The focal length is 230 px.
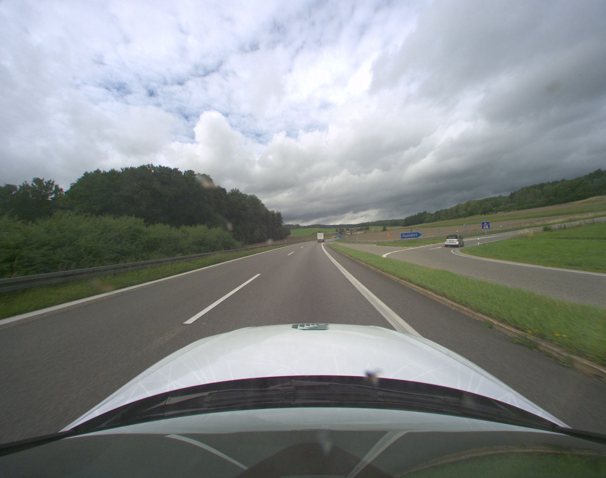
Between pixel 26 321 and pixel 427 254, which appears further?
pixel 427 254

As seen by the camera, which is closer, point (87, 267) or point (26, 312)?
point (26, 312)

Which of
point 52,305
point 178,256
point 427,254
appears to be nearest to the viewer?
point 52,305

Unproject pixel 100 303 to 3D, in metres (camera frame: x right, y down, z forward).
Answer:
(-5.20, 1.64, 5.72)

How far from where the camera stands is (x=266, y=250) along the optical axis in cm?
3109

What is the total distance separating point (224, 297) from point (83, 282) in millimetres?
4960

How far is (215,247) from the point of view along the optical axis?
60.6 ft

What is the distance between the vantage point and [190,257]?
524 inches

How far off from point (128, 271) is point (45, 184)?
93019 mm

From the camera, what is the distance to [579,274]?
8.25m

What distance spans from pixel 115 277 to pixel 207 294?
156 inches

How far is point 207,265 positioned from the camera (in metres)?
13.9

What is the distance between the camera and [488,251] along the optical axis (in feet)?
57.4

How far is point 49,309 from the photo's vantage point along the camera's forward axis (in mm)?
5276

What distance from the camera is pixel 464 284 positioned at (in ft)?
19.1

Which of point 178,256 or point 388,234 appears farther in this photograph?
point 388,234

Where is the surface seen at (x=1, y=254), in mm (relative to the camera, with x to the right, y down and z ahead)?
(-8140, 445, 6030)

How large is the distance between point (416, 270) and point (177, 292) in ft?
26.3

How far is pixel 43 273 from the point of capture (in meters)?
6.81

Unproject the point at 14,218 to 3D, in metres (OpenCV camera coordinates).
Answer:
(-8.93, -0.57, 6.91)

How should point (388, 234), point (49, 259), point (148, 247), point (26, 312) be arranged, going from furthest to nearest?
1. point (388, 234)
2. point (148, 247)
3. point (49, 259)
4. point (26, 312)

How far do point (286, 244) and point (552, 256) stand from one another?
42769 millimetres

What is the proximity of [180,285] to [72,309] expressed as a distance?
2720 millimetres
